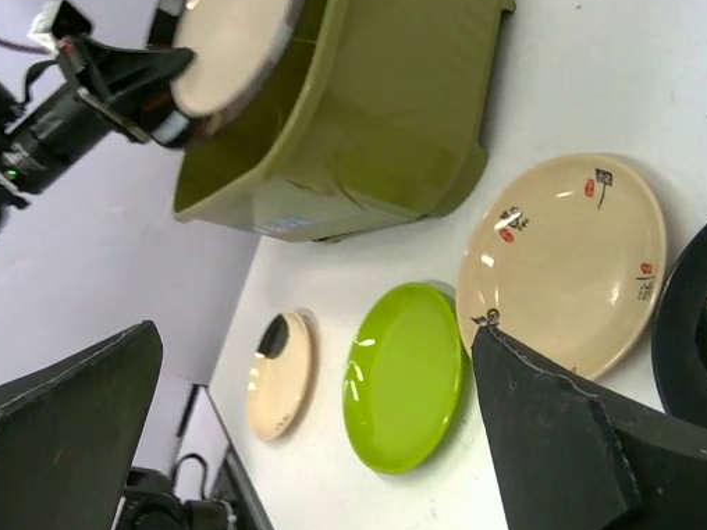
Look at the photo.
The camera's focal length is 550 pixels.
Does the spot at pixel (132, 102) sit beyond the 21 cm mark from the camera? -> yes
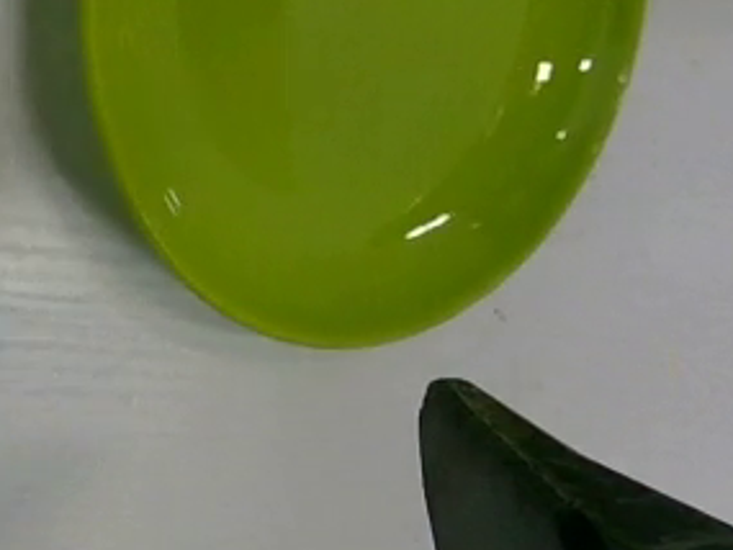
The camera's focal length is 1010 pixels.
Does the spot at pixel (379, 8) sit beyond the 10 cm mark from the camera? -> yes
